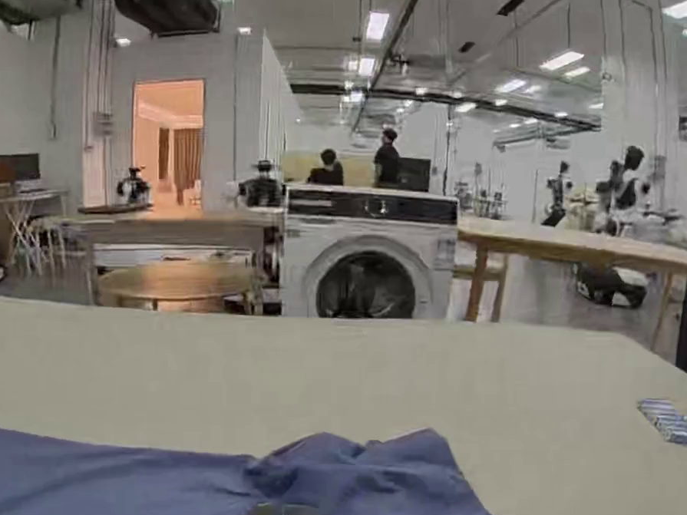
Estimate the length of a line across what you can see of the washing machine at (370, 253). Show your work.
Actual size ≈ 58.3 cm
Opposite edges: (283, 249), (454, 257)
Size in pixels = √((454 - 283)² + (257 - 249)²) = 171 px
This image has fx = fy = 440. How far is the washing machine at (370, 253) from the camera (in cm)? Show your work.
Depth = focal length · actual size / size in pixels = 440 · 58.3 / 171 = 150.0 cm
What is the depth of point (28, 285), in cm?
343.2
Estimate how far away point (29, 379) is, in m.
0.601
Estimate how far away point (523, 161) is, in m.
6.499
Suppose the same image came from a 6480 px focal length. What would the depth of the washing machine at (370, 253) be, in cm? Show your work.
Depth = focal length · actual size / size in pixels = 6480 · 58.3 / 171 = 2209.3 cm
